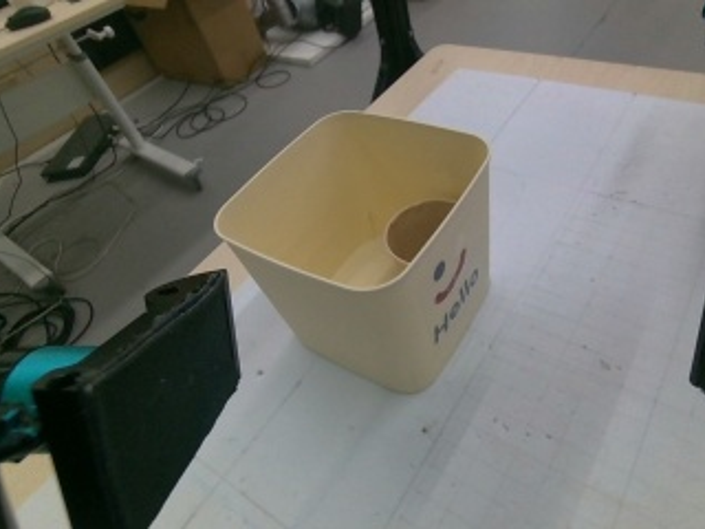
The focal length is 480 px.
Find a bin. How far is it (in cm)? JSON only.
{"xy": [380, 307], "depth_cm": 27.8}
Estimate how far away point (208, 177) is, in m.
1.76
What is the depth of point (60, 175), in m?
1.88
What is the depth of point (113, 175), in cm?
186.9
